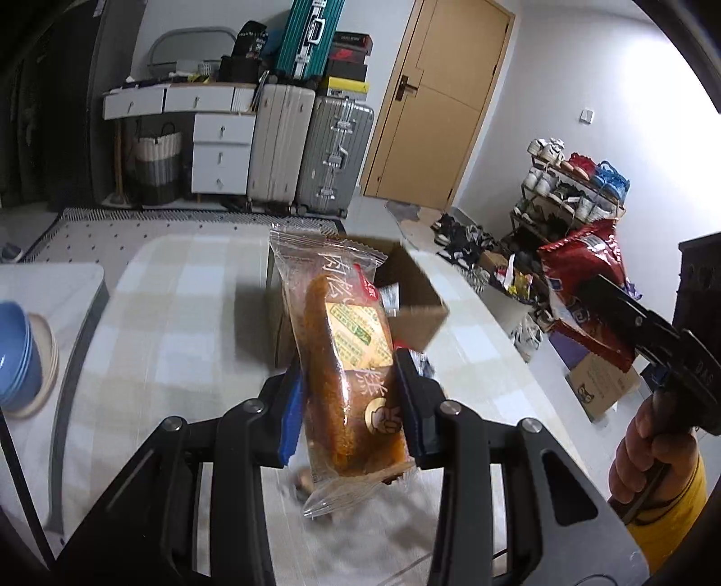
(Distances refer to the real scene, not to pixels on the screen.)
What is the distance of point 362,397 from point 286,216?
1847mm

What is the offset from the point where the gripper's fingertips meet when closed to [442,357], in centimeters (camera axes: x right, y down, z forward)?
(14.4, 7.8, 29.0)

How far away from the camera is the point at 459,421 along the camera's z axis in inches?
2.78

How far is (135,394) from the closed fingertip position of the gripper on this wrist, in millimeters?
305

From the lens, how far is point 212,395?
11.18 inches

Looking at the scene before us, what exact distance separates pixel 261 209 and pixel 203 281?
5.046ft

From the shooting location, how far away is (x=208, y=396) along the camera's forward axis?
11.10 inches

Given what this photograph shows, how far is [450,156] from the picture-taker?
7.890 feet

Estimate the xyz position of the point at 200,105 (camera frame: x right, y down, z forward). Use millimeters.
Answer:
(-911, -1083, 1194)

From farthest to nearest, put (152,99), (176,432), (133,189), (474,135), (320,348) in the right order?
(474,135), (133,189), (152,99), (320,348), (176,432)

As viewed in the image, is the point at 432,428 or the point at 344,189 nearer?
the point at 432,428

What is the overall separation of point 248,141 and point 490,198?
2209mm

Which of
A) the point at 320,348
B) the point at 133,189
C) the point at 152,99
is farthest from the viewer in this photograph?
the point at 133,189

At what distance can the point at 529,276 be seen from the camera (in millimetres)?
1173

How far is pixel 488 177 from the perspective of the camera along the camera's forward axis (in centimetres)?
240.1

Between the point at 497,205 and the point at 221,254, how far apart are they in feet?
8.347

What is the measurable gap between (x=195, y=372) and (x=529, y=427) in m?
0.352

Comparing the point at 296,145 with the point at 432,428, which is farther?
the point at 296,145

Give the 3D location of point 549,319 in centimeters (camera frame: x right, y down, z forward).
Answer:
(129.3, 21.2, 149.3)

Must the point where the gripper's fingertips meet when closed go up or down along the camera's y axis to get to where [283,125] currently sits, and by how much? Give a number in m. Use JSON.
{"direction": "up", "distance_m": 1.037}

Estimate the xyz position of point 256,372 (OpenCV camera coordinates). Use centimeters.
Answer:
(-12.4, 10.9, 32.8)

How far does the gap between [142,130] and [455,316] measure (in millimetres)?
2066

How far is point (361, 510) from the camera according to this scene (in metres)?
0.208

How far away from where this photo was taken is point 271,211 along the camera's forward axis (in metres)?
1.827

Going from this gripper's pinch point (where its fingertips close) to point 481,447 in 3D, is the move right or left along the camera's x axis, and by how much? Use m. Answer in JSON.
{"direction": "right", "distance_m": 0.034}

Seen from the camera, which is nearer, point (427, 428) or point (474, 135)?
point (427, 428)

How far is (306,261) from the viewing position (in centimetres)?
14.3
